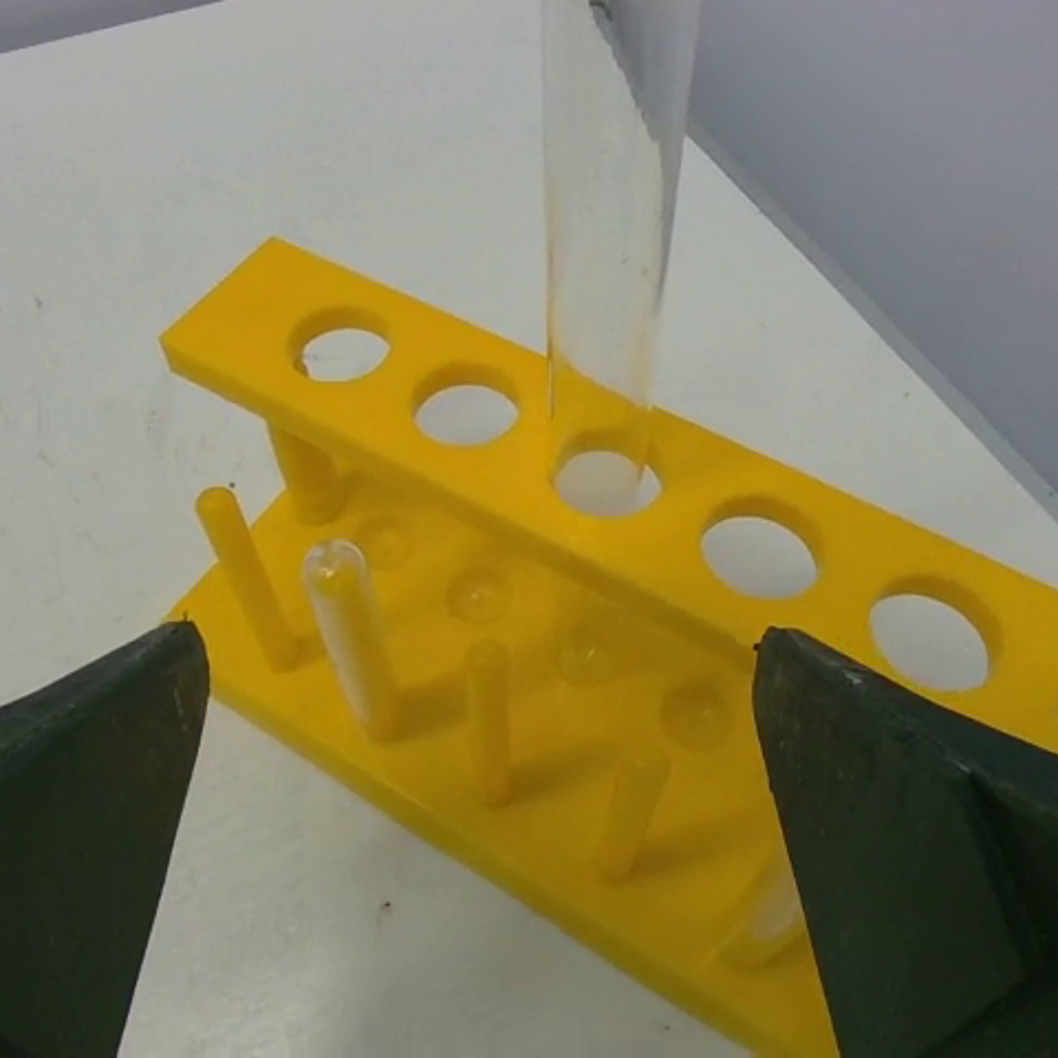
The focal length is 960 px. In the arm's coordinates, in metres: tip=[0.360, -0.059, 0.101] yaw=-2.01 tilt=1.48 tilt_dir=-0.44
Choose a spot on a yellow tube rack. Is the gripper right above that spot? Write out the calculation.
Yellow tube rack: pixel (563, 750)
Going straight down, the gripper lands at: (491, 823)
Offset right in the image ≈ 0.017 m
Offset up in the image ≈ 0.017 m
Image right, in the arm's axes = (cos(yaw), sin(yaw)) = (cos(-2.01), sin(-2.01)) = (-0.425, -0.905)
Image up, in the arm's axes = (-sin(yaw), cos(yaw)) = (0.905, -0.425)
Move = offset right × image right + offset up × image up = 0.017 × (-0.425, -0.905) + 0.017 × (0.905, -0.425) = (0.008, -0.023) m
New position = tip + move = (0.360, -0.059) + (0.008, -0.023) = (0.368, -0.082) m
Distance to move = √(0.008² + (-0.023)²) = 0.024 m
Lined up (within 0.02 m)? 0.024 ≥ 0.02, so no
